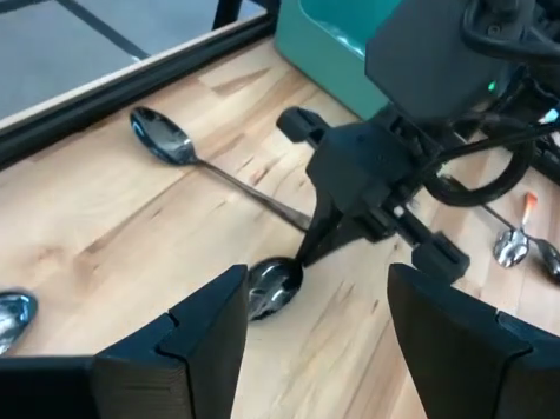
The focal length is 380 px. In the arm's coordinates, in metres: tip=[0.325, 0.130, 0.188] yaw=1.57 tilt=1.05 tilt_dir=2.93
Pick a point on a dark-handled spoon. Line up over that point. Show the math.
Dark-handled spoon: at (164, 137)
Going straight down, the gripper lands at: (200, 413)
Error right in the picture: about -0.068 m
Error up in the picture: about 0.218 m
Picture right, in the arm's axes = (cos(yaw), sin(yaw)) = (cos(1.57), sin(1.57)) = (0.001, 1.000)
Picture up, in the arm's axes = (-sin(yaw), cos(yaw)) = (-1.000, 0.001)
Move = error right * picture right + error up * picture up = -0.068 * (0.001, 1.000) + 0.218 * (-1.000, 0.001) = (-0.218, -0.068) m
Target = tip + move = (0.325, 0.130) + (-0.218, -0.068) = (0.107, 0.062) m
Distance to move = sqrt((-0.218)^2 + (-0.068)^2) = 0.228 m
Lined up before the move (within 0.02 m)? 0.228 >= 0.02, so no
